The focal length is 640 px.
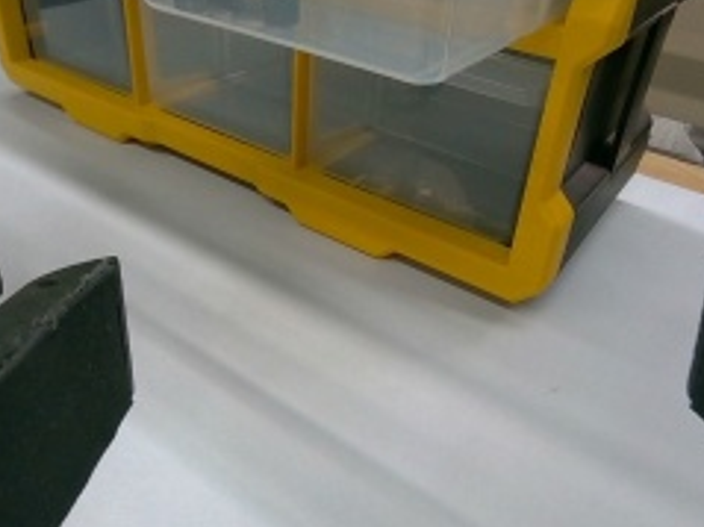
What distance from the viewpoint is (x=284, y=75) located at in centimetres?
30.6

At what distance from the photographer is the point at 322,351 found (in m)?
0.245

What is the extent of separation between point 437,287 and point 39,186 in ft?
0.706

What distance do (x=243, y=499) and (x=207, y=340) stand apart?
0.073 metres

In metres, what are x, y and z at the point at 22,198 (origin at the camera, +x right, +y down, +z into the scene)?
(-0.169, -0.033, 0.326)

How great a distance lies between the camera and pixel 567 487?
0.201 meters

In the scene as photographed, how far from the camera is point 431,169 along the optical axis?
278 mm

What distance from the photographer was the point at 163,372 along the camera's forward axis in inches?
9.12

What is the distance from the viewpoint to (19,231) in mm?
301

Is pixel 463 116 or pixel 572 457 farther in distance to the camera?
pixel 463 116

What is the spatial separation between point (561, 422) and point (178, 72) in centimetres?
26.6

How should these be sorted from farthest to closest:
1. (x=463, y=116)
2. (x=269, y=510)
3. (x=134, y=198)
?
(x=134, y=198) → (x=463, y=116) → (x=269, y=510)

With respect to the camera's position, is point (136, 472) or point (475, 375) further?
point (475, 375)

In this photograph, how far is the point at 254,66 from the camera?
0.316m

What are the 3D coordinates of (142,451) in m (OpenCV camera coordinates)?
(-0.066, 0.059, 0.202)

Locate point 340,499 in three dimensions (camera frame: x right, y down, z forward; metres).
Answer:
(-0.004, 0.070, 0.193)

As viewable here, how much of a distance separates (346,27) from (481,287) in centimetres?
13.5

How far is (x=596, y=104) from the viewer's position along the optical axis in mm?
249

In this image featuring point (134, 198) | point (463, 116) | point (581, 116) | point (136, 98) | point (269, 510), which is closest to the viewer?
point (269, 510)

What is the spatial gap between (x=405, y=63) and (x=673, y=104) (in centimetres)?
128.8

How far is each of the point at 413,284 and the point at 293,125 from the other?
3.78 inches

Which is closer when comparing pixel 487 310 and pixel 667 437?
pixel 667 437

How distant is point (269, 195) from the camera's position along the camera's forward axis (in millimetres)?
326
